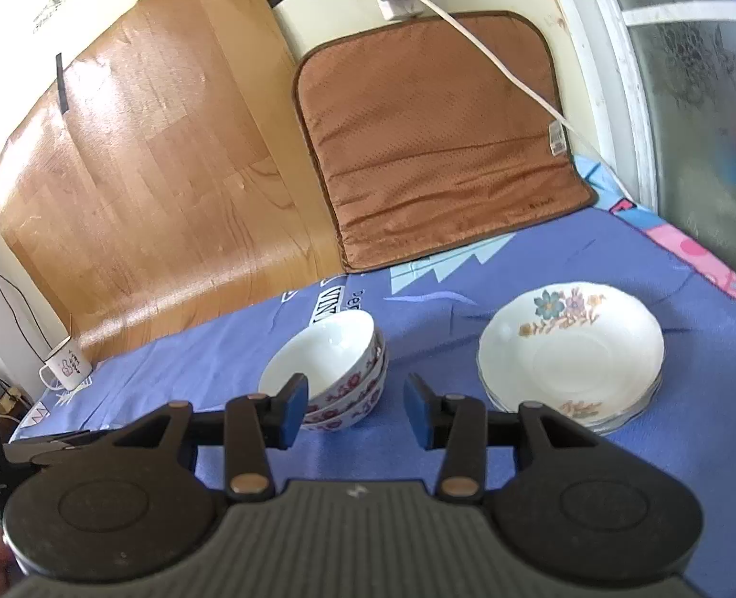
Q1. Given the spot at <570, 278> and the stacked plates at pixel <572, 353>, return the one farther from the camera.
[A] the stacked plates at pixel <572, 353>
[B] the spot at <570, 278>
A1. B

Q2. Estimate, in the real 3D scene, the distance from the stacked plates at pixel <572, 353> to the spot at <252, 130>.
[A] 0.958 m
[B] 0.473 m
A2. B

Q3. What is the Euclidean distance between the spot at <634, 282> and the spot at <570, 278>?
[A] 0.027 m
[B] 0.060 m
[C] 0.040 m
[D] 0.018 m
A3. B

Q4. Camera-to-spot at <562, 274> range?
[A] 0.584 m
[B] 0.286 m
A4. B

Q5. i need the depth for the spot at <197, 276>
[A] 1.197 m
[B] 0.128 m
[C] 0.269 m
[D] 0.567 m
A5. D

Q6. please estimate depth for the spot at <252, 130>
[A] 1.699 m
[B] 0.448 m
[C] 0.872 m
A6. B

